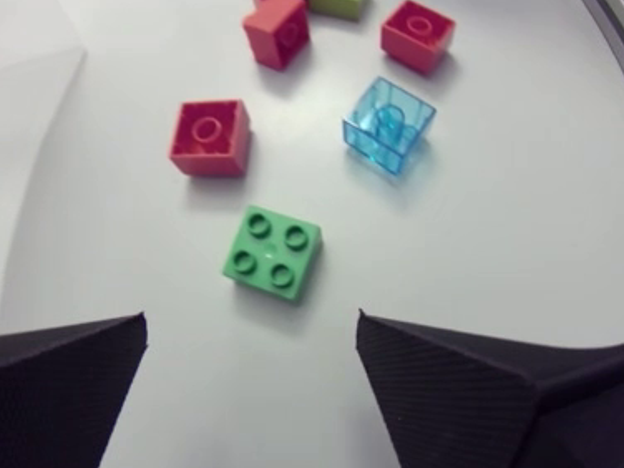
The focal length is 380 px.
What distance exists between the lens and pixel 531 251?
0.519 feet

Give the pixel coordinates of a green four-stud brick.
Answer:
[274, 253]

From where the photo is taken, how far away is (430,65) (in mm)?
177

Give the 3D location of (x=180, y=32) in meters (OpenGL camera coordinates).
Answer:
(-0.084, 0.136, -0.215)

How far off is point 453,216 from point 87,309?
0.612 ft

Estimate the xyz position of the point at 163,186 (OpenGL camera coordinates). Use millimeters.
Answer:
(-76, 24, -182)

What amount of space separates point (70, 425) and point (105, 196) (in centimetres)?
15.4

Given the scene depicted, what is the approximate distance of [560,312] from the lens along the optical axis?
5.87 inches

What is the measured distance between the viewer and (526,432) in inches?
1.79

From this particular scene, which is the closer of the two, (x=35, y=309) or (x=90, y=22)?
(x=35, y=309)

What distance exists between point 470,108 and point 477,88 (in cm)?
1.6

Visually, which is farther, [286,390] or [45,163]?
[45,163]

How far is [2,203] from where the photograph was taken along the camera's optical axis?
0.189 meters

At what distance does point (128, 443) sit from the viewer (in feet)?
0.475

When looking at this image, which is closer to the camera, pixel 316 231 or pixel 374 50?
pixel 316 231

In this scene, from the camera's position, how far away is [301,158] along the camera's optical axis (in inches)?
7.08

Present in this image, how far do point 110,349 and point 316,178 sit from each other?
0.123 metres

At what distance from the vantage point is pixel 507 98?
182 millimetres
